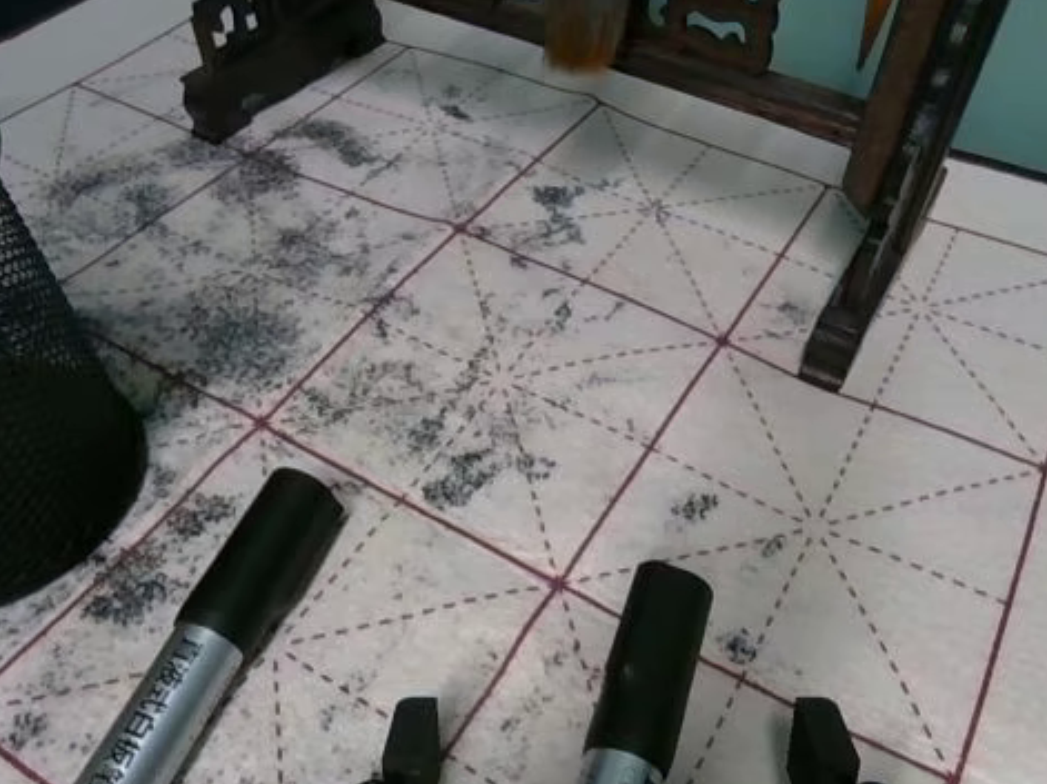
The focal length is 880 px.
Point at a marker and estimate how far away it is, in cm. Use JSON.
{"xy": [261, 571], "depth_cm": 20.4}
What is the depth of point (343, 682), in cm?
20.2
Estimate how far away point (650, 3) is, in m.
0.27
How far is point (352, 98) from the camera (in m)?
0.36
